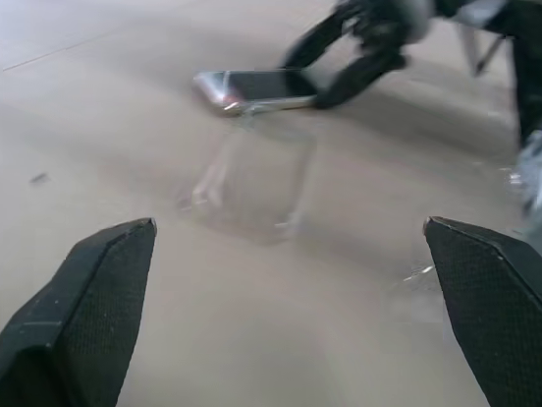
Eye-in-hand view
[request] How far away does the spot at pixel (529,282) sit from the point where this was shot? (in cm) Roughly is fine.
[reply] 6 centimetres
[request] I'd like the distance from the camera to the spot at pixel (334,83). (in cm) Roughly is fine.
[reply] 32 centimetres
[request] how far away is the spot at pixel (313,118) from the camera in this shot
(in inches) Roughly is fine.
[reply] 12 inches
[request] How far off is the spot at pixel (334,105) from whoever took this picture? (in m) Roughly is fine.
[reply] 0.32 metres
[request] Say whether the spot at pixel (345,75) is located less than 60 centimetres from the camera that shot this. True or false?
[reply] True
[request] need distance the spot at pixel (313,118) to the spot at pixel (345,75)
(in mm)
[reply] 43 millimetres
